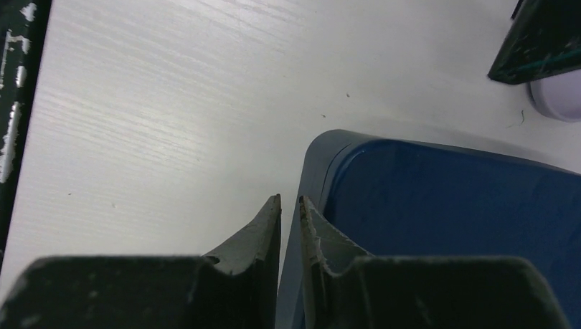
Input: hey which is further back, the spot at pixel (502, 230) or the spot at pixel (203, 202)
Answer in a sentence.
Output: The spot at pixel (203, 202) is further away.
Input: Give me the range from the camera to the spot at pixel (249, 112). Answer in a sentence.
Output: It's roughly 0.193 m from the lens.
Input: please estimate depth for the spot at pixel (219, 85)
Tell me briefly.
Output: 0.187 m, roughly.
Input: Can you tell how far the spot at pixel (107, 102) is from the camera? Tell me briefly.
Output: Somewhere near 0.179 m.
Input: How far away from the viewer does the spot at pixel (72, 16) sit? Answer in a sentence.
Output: It's roughly 0.167 m from the lens.
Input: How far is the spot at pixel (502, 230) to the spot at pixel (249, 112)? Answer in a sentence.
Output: They're about 0.156 m apart.
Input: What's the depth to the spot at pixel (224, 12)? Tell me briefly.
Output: Roughly 0.179 m from the viewpoint.
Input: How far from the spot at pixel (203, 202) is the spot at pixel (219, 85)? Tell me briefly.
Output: roughly 0.074 m
